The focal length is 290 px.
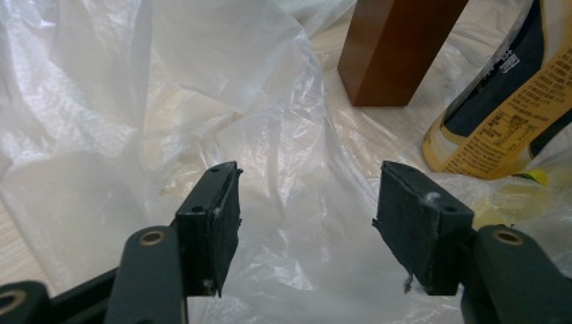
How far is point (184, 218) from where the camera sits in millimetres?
69

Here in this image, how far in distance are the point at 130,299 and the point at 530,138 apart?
20.8cm

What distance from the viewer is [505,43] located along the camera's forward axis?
159 mm

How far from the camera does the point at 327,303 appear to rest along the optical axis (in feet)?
0.477

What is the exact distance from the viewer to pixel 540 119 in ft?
0.514

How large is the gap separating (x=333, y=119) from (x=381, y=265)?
11.1cm

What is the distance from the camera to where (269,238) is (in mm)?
162

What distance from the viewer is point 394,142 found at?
21.8cm

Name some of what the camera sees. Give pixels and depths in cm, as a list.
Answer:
- box (397,46): 19.9 cm
- yellow label (503,115): 16.6 cm

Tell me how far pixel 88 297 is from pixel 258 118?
165 mm

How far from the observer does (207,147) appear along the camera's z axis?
0.621ft

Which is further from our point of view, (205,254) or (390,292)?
(390,292)

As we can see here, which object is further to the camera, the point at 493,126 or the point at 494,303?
the point at 493,126

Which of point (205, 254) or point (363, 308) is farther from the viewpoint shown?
point (363, 308)

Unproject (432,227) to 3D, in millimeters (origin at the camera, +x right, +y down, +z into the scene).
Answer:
(36, 16, 71)

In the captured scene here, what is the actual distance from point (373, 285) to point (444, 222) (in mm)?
97

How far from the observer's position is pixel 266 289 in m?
0.146

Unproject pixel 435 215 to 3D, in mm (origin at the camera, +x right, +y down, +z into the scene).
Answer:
(36, 13, 70)
